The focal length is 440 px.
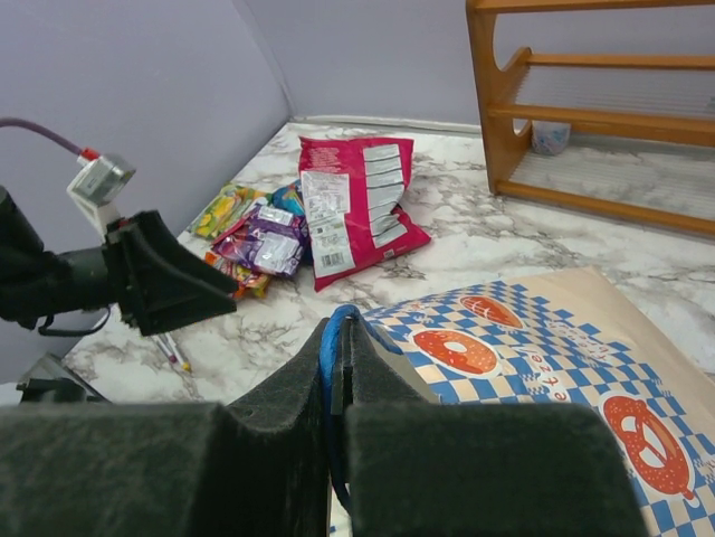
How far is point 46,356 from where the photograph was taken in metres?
0.794

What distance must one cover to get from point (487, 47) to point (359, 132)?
0.442 metres

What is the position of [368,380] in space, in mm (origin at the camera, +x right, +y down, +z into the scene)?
(2, 22, 90)

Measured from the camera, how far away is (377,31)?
802 millimetres

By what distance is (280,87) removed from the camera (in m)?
1.055

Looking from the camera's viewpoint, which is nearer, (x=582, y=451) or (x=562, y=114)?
(x=582, y=451)

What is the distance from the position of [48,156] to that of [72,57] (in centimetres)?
16.5

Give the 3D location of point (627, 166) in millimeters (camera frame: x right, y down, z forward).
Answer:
(402, -157, 654)

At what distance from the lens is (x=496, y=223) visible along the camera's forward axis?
2.179 ft

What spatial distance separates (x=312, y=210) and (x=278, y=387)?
61.1 cm

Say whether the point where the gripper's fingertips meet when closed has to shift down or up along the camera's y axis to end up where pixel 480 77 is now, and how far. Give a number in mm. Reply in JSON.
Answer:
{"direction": "up", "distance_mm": 262}

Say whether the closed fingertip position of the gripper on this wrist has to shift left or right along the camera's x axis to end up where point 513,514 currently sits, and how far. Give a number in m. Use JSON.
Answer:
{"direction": "right", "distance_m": 0.017}

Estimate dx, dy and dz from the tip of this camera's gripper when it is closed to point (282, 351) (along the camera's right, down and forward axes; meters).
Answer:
(-0.105, 0.099, 0.488)

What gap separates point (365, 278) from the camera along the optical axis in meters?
0.677

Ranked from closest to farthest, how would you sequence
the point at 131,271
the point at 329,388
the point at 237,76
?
the point at 329,388
the point at 131,271
the point at 237,76

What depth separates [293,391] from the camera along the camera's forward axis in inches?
3.33

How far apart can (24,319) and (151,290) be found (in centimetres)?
12.1

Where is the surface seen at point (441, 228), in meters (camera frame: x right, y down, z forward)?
(0.129, -0.066, 0.692)

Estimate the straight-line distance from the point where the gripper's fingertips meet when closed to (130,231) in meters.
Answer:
0.292

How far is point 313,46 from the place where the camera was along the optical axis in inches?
35.74

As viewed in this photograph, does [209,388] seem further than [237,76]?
No

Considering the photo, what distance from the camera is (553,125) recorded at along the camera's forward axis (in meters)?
0.677

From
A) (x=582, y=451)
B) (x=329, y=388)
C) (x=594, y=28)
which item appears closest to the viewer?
(x=582, y=451)

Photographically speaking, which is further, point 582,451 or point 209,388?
point 209,388

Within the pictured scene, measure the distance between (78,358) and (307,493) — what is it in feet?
2.853

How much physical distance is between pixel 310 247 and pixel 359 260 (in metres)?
0.094

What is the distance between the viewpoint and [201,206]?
971 millimetres
